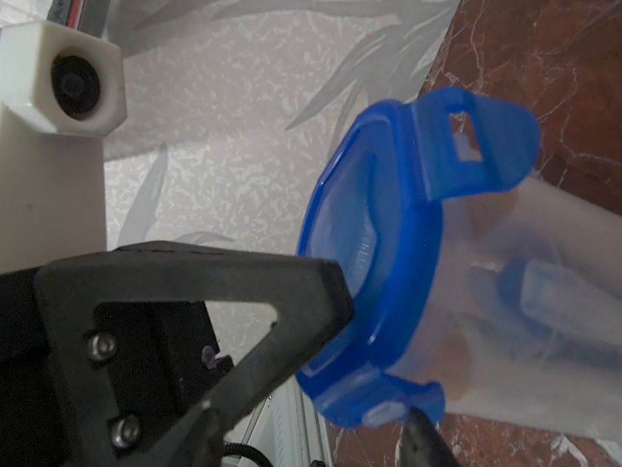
<question>Would the blue lid remain out ahead of the end effector after it moves 10 mm forward? Answer yes or no.</question>
<answer>yes</answer>
<question>Horizontally speaking, is the blue lid right of the tool tip? Answer yes or no.</question>
<answer>yes</answer>
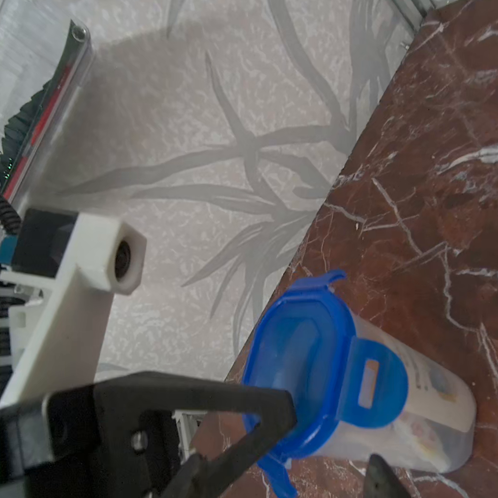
<question>Would the blue lid remain out ahead of the end effector after it moves 200 mm forward? Answer yes or no.</question>
<answer>no</answer>
<question>Horizontally speaking, is the blue lid right of the tool tip? Answer yes or no.</question>
<answer>yes</answer>
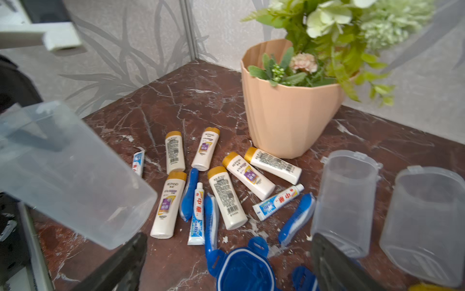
<question>Would the blue lid near (x=241, y=270) remain out ahead of the end effector after it moves 70 mm forward? Answer yes or no.</question>
<answer>yes</answer>
<question>Horizontally speaking, is the peach flower pot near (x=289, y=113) right of the tool tip? Answer yes or no.</question>
<answer>yes</answer>
